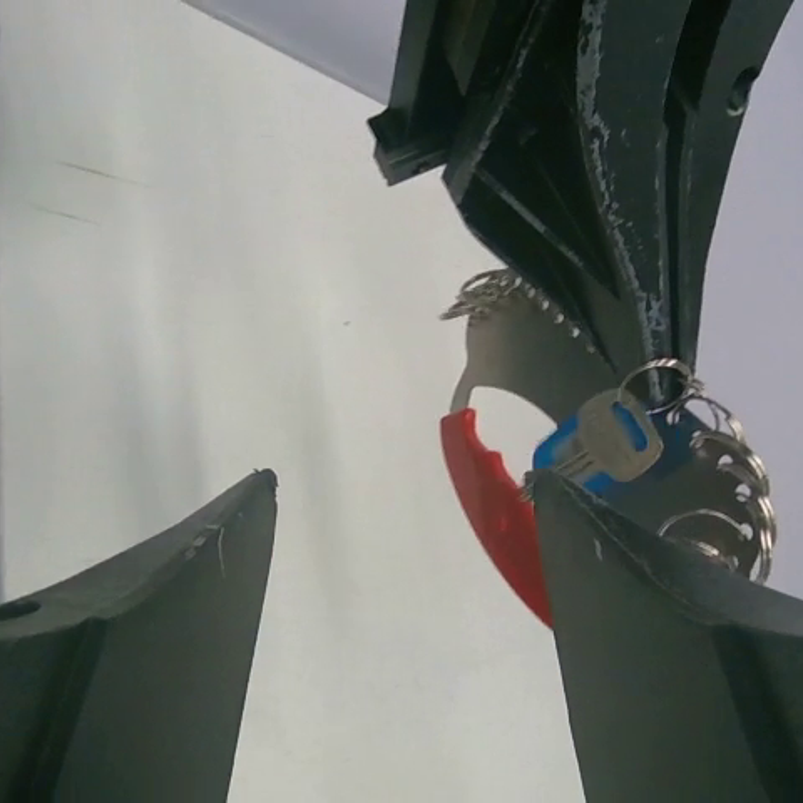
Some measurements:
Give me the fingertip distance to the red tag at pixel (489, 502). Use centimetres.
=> 9.4 cm
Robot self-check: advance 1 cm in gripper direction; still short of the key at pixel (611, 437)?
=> yes
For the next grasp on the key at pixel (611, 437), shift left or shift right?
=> right
